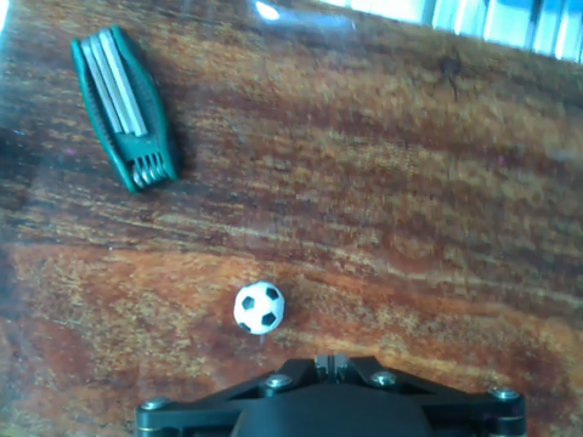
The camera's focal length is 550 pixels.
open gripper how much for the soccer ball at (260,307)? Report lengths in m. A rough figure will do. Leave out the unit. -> 0.03
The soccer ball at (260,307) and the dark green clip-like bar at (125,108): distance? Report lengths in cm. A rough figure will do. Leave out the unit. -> 16
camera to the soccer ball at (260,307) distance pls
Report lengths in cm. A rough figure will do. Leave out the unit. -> 37
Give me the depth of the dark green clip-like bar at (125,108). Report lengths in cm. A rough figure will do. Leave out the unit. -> 37
